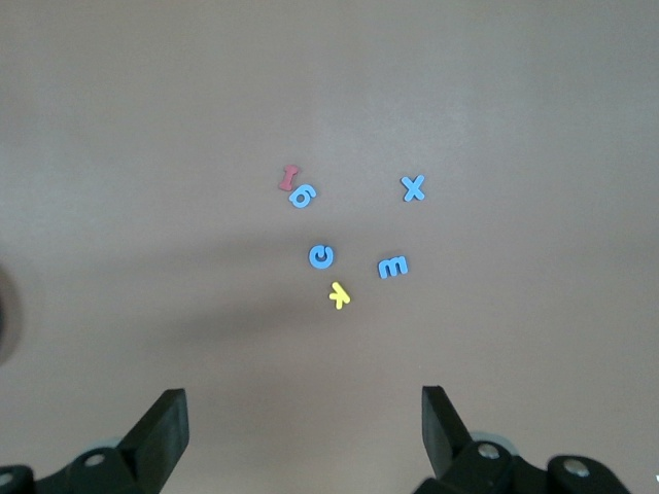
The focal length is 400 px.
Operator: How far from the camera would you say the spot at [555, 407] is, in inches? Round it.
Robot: Somewhere near 23 inches.
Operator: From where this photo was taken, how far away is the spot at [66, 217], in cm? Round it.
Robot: Estimated at 54 centimeters.
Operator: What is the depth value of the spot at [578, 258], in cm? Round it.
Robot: Approximately 54 centimeters.
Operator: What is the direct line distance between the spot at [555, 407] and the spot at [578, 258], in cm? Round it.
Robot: That's roughly 22 centimeters.
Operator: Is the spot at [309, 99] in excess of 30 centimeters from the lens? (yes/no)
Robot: Yes.
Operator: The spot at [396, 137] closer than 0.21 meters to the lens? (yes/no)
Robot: No.
